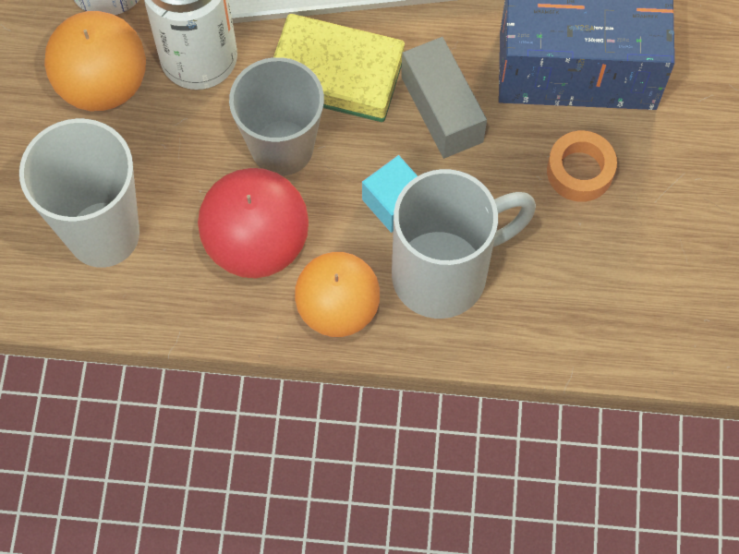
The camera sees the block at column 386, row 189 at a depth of 109.4 centimetres.
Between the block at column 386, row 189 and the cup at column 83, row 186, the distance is 22.1 centimetres.
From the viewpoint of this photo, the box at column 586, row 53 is 108.9 centimetres away.
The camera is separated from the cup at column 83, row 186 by 109.7 centimetres.
